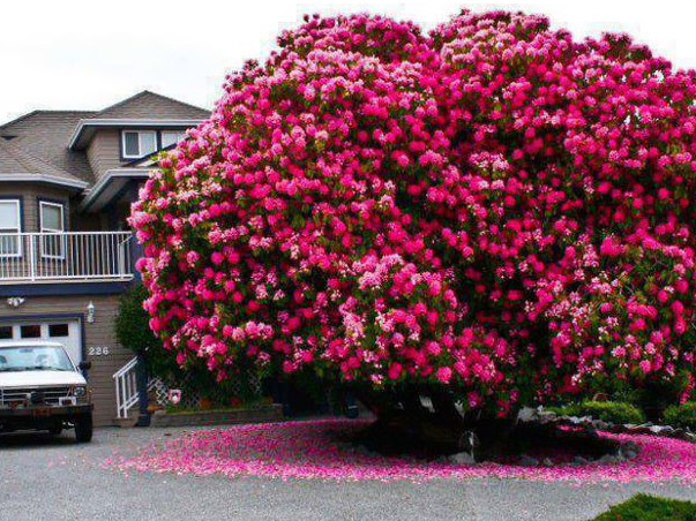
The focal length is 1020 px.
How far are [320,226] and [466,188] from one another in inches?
73.4

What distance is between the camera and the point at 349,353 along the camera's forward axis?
36.4ft

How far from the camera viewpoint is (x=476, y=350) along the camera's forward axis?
1174cm

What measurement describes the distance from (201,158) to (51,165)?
14189 millimetres

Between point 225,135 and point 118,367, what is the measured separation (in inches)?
427

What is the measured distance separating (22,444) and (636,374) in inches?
417

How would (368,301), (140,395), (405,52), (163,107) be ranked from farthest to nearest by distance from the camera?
(163,107) > (140,395) > (405,52) > (368,301)

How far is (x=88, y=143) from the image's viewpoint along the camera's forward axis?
27.5 meters

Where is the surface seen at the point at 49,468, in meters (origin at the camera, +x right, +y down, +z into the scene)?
(-3.72, 2.59, 12.56)

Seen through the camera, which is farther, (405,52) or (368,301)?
(405,52)

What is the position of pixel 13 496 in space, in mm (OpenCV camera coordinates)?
(-3361, 2371, 10123)

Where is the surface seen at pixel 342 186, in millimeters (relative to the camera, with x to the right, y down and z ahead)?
(-66, -837, 11454)

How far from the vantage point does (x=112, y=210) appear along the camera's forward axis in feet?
84.2

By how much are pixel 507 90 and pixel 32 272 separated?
1298 cm

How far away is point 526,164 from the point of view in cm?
1233

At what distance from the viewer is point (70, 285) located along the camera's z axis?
21807 mm

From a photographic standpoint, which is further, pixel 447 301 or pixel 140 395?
pixel 140 395

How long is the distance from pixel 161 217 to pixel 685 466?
7.04 m

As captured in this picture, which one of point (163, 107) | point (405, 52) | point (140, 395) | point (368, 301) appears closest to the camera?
point (368, 301)

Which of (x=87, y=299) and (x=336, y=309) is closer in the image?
(x=336, y=309)

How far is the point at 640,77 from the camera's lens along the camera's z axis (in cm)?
1233

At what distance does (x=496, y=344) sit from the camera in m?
12.3

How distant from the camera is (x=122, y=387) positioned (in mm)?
21592
